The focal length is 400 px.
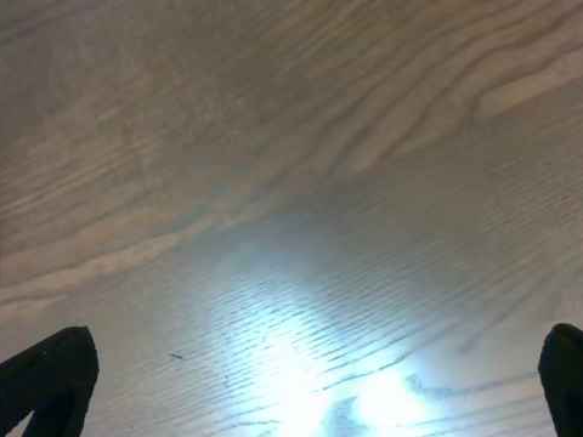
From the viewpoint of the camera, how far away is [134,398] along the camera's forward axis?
363mm

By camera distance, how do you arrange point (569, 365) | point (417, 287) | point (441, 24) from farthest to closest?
point (417, 287)
point (441, 24)
point (569, 365)

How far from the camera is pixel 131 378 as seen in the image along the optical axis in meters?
0.359

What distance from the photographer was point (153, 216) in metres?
0.328

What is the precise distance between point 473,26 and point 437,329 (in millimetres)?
240

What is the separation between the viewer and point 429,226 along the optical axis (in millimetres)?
307

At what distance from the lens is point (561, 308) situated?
310 mm

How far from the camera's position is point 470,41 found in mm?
278

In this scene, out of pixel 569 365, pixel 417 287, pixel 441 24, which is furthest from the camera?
pixel 417 287

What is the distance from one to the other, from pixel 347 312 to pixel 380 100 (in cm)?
17.3

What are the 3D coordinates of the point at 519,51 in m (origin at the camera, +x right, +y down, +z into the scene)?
(0.169, -0.124, 0.276)

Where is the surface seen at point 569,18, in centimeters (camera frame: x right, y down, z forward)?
(20.2, -14.6, 26.8)

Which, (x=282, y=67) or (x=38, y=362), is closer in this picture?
(x=38, y=362)

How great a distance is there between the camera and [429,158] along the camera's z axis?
0.297 meters

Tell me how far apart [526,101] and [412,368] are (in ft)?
0.773

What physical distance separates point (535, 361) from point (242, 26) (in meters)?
0.362

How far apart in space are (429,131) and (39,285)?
346 mm

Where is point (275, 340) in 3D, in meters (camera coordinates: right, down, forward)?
(-0.013, 0.104, 0.339)

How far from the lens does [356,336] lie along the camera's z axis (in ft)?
1.088

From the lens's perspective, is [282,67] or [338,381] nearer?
[282,67]

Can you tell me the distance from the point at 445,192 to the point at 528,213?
70mm

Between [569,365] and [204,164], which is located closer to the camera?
[569,365]

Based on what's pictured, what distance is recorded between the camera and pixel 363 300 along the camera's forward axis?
32.5 centimetres
